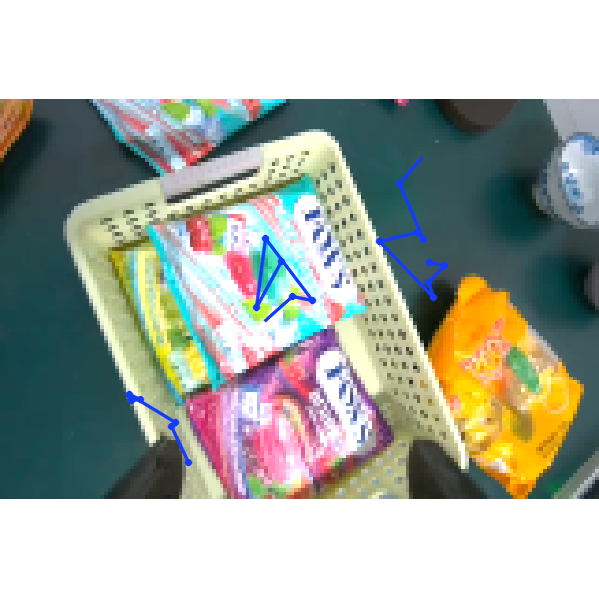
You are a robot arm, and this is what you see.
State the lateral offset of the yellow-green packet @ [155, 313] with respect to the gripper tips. Maybe 11cm to the left.
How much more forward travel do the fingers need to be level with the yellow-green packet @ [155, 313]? 16cm along the approach axis.
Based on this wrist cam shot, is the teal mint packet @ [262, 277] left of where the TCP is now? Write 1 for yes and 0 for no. 1
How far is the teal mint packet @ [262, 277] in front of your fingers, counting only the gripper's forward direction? About 18cm along the axis.
